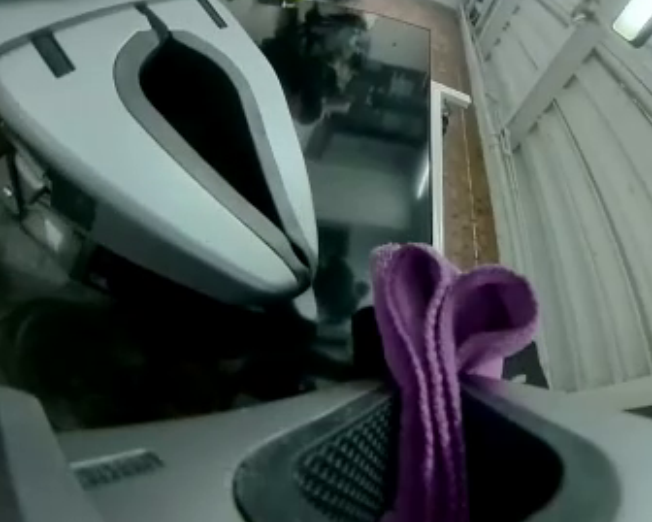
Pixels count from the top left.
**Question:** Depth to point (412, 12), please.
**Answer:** Approx. 122.0 in

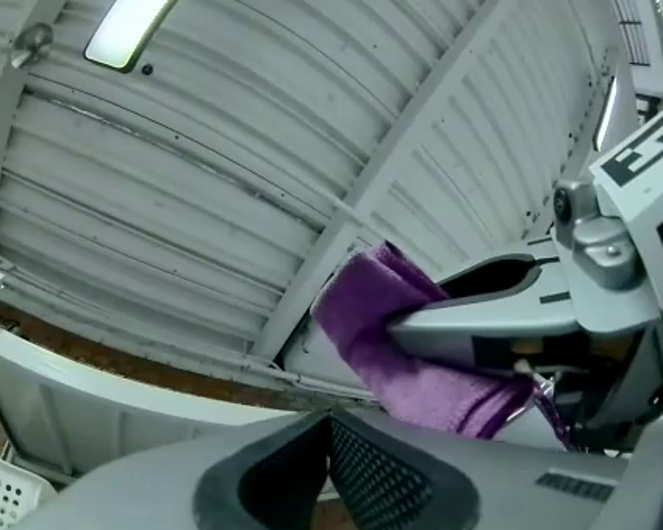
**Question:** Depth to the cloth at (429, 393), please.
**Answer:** Approx. 4.5 in

